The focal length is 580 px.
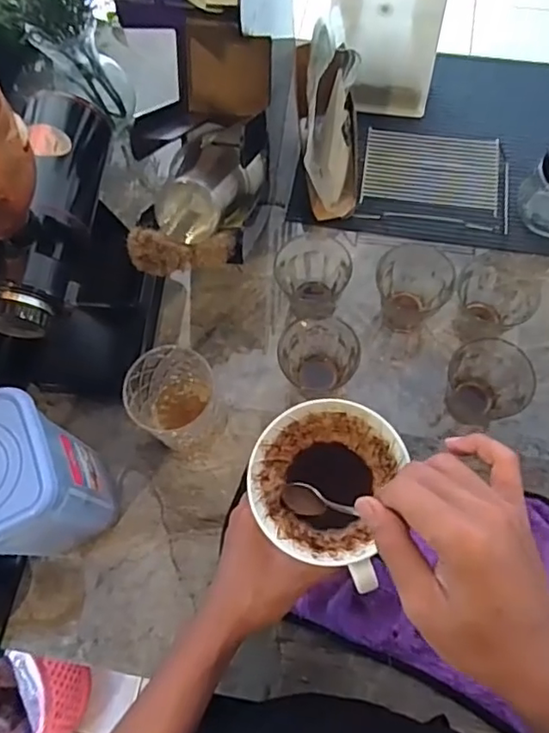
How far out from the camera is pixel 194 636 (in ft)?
1.47

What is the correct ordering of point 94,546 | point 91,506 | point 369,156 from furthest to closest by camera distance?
1. point 369,156
2. point 94,546
3. point 91,506

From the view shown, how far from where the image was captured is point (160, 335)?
25.95 inches

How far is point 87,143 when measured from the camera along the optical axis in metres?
0.53

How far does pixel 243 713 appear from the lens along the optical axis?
52.5 centimetres

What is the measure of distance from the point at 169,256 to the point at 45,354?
0.666 feet

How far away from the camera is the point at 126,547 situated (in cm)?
58.5

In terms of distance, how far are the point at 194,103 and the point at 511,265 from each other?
0.41m

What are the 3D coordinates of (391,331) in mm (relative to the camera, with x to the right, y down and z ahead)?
(131, -39, 644)

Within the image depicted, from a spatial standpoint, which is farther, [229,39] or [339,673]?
[229,39]

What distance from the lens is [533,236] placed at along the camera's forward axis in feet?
2.17

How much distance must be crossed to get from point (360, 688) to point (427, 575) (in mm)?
282

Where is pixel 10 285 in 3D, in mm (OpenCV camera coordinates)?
(-212, -66, 473)

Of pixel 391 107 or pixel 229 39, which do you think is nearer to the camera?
pixel 229 39

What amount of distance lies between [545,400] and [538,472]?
0.08 metres

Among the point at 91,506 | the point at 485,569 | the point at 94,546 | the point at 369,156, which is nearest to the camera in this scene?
the point at 485,569

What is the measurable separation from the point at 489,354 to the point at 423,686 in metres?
0.32

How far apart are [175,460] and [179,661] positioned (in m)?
0.21

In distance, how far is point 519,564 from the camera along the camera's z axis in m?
0.30

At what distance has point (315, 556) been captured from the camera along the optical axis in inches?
15.58

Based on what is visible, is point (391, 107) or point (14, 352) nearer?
point (14, 352)

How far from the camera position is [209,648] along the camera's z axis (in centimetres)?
44.5

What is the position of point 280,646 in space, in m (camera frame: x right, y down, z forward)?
(0.006, 0.257, 0.544)
